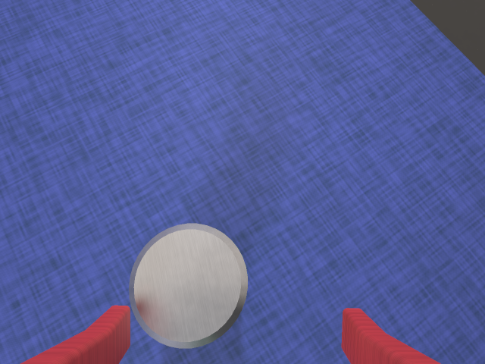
how to center the jaws on the can seen at [188, 286]? left or right, up or down, how much
(A) right by 2.6 centimetres / up by 1.3 centimetres
(B) left by 2.6 centimetres / up by 1.3 centimetres
B
Does the TCP fall short of the surface at [87, 277] after 7.9 centimetres along its heading?
(A) Yes
(B) No
A
Align with the surface at [7, 362]: left or right?
(A) right
(B) left
B
In the photo, does the surface at [179, 216] appear to the left of the hand?
(A) Yes
(B) No
A
in my own camera frame should I move up or down so I'm pointing straight at the surface at [179, 216]
(A) down
(B) up
B
How far is the can seen at [188, 286] in front of your fingers, counting only the gripper's forward direction?
1.8 centimetres
The surface at [87, 277] — left of the gripper or not?
(A) Yes
(B) No
A
